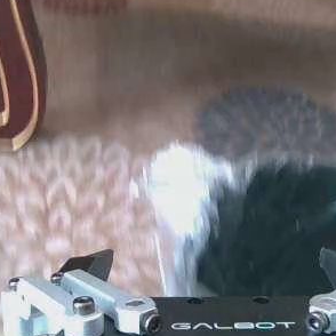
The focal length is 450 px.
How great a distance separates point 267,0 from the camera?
4.679 feet

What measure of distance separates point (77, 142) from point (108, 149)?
51 mm

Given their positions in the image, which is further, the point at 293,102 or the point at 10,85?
the point at 293,102

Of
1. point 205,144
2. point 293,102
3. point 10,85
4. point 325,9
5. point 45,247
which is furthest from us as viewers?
point 325,9

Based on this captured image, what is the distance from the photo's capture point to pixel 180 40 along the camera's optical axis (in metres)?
1.10

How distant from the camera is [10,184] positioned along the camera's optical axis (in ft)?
2.14

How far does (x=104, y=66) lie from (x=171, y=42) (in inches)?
8.41

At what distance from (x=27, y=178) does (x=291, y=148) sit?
1.525ft

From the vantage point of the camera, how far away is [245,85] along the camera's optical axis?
0.98 metres

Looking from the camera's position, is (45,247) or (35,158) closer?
(45,247)

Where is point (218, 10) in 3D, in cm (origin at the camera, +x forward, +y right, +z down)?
(128.3, 14.8, -45.6)

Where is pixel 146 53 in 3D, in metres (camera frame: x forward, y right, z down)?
(1.016, -0.047, -0.260)

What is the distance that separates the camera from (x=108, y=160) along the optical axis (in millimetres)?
721

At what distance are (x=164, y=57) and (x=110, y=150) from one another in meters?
0.36

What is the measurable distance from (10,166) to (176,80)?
1.340 feet

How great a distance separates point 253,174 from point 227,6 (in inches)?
43.71

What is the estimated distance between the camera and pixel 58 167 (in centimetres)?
69.2

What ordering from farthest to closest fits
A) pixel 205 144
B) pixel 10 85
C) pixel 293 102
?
1. pixel 293 102
2. pixel 205 144
3. pixel 10 85

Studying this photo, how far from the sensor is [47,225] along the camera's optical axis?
0.60m

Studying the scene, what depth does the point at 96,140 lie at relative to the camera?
2.480 ft

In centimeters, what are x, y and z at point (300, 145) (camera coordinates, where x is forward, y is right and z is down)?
(83.2, 25.0, -4.2)

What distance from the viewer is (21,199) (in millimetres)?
634

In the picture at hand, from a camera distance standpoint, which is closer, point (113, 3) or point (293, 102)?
point (293, 102)
